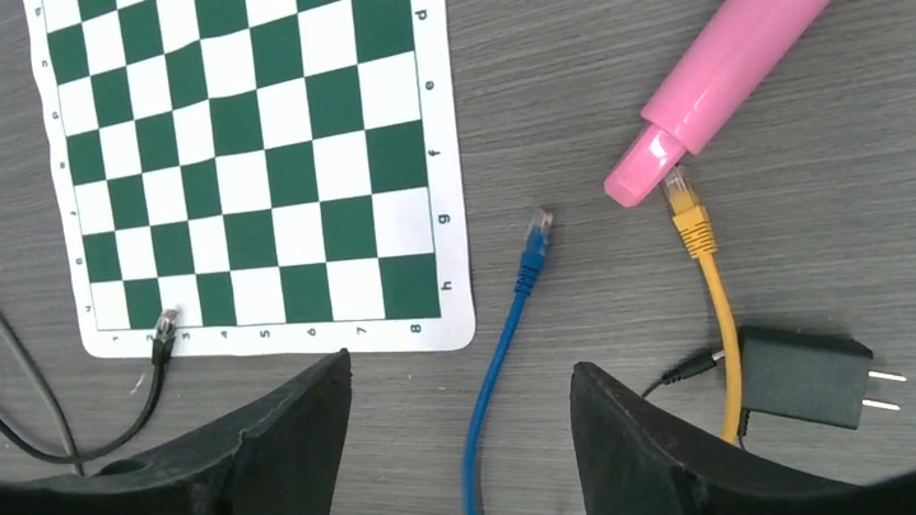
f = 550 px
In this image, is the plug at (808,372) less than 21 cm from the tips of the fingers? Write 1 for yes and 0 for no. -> 1
